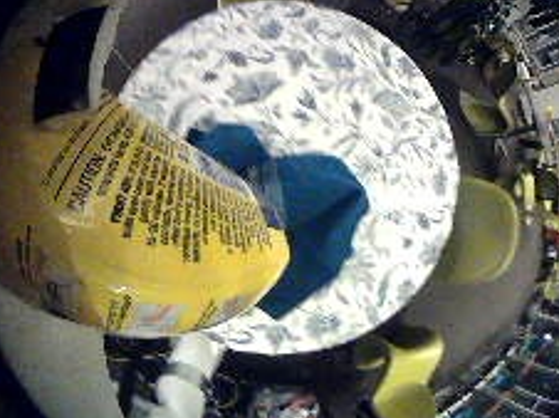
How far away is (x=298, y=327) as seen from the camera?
0.376 meters

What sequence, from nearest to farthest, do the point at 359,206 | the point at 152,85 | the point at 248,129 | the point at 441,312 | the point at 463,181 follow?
the point at 248,129
the point at 359,206
the point at 152,85
the point at 463,181
the point at 441,312

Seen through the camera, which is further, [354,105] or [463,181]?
[463,181]

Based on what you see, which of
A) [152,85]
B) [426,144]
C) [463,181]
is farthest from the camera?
[463,181]

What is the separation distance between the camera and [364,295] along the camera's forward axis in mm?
383

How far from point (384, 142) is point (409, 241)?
0.814ft

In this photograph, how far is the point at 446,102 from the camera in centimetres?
127.9

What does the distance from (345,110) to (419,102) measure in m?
0.249

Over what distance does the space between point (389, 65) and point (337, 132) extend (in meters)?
0.291

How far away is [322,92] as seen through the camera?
0.363m

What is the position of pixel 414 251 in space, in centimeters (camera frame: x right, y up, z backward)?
(33.1, -11.1, -38.9)

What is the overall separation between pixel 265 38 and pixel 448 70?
2252 millimetres

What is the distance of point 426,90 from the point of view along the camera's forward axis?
380 mm

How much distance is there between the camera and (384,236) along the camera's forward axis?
1.253 ft

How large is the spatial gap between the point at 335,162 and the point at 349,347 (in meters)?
1.536

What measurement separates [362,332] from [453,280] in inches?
21.52

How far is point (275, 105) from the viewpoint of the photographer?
0.356 metres

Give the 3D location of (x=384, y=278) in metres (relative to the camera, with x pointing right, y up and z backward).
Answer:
(0.242, -0.168, -0.385)

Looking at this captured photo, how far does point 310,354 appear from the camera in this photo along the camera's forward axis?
1265 mm

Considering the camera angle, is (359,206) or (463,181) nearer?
(359,206)

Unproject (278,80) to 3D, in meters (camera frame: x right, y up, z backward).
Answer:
(-0.009, 0.278, -0.354)

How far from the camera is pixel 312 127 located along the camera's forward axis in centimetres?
36.3

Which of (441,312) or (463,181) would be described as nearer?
(463,181)
